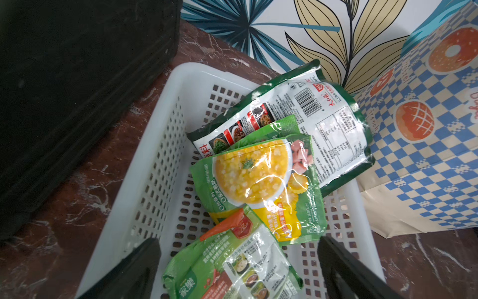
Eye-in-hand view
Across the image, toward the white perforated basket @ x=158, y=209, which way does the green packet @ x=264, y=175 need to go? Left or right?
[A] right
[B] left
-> [B]
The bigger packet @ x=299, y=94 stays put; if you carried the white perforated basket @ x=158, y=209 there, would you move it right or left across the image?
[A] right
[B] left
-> [A]
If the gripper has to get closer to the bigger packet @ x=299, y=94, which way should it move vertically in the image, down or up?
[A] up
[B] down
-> [A]
